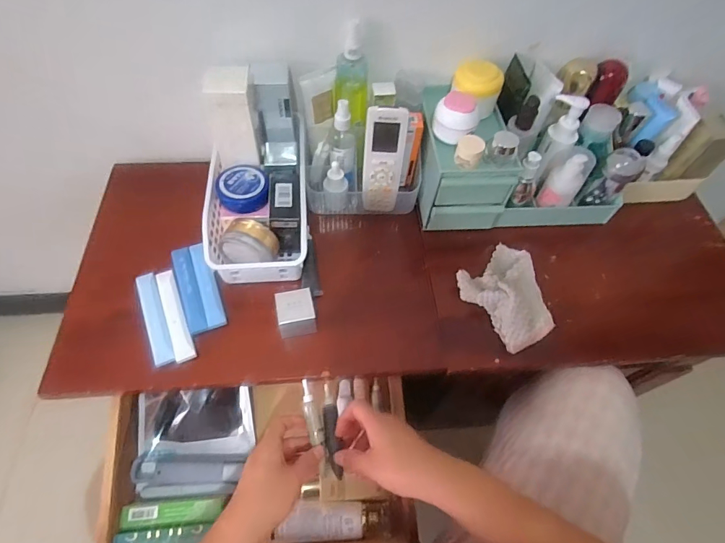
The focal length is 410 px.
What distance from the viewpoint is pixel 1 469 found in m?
0.831

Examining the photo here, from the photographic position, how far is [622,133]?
1.968 feet

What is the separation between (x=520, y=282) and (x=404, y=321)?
158 mm

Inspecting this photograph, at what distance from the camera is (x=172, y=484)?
1.680 feet

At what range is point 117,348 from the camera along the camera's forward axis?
1.728 feet

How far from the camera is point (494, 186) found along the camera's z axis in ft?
1.778

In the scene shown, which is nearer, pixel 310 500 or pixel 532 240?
pixel 310 500

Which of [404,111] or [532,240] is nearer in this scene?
[404,111]

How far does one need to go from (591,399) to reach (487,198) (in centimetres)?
28.0

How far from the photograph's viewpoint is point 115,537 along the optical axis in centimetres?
46.8

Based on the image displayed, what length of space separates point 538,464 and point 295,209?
1.373 ft

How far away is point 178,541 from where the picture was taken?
0.471 m

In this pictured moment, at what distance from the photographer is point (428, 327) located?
1.705 ft

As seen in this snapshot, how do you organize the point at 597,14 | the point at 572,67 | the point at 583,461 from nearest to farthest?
1. the point at 583,461
2. the point at 572,67
3. the point at 597,14

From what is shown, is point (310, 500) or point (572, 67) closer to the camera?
point (310, 500)

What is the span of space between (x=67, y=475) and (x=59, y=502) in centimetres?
4.8

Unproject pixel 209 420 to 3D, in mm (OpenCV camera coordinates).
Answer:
(-203, 198, 548)

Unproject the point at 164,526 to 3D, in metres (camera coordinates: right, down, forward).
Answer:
(-0.231, 0.298, 0.480)

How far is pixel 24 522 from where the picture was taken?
79.2 cm

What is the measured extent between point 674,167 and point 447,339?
1.450 ft

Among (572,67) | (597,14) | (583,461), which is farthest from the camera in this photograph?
(597,14)

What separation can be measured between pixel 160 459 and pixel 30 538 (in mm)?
521

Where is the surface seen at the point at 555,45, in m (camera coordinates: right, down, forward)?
(0.333, -0.389, 0.710)
